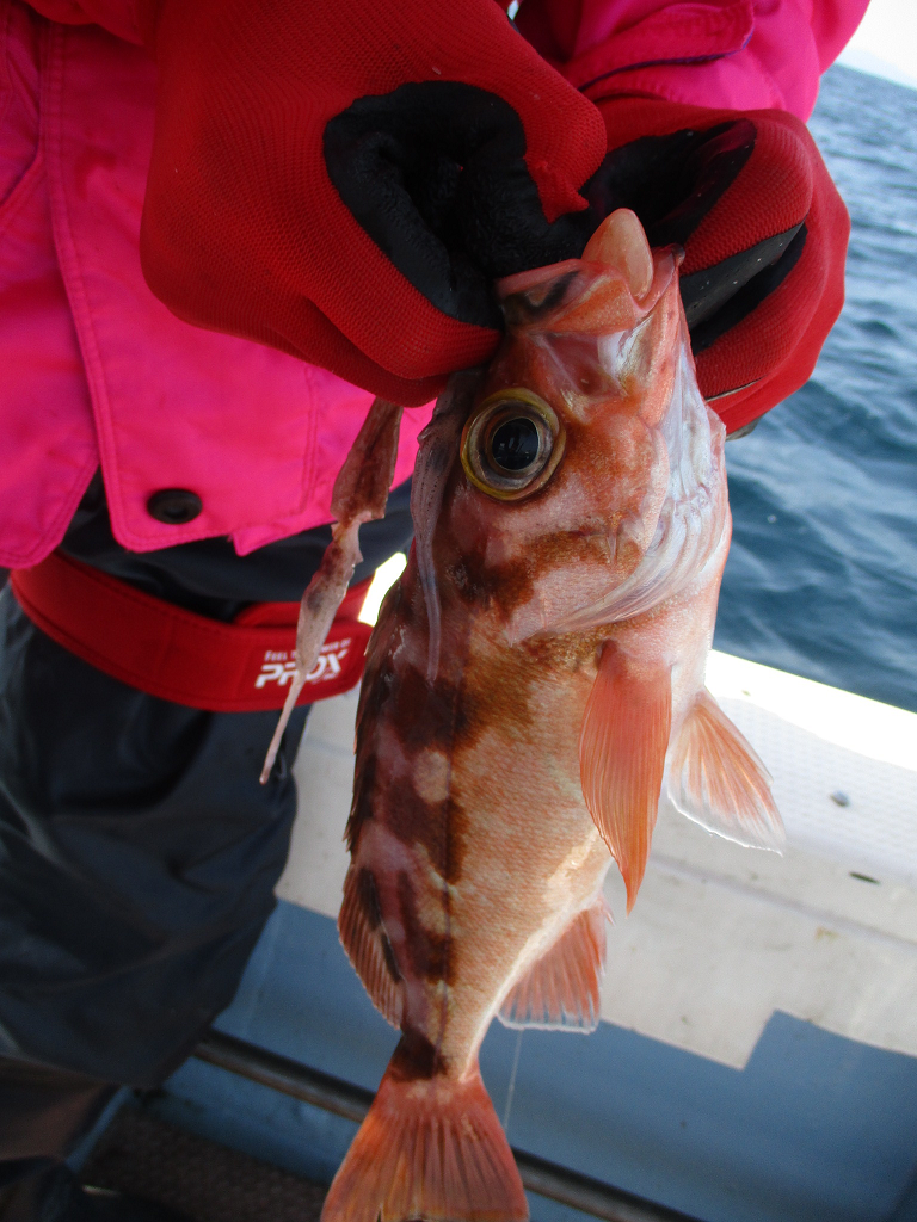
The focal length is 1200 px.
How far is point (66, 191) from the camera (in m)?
0.345
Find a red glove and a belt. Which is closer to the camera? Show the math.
Red glove: pixel (733, 238), depth: about 30.4 cm
Belt: pixel (189, 640), depth: about 43.2 cm
Compare the depths: 30.4 < 43.2
Closer to the camera: red glove
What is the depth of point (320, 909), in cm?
59.1
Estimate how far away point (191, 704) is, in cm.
44.4
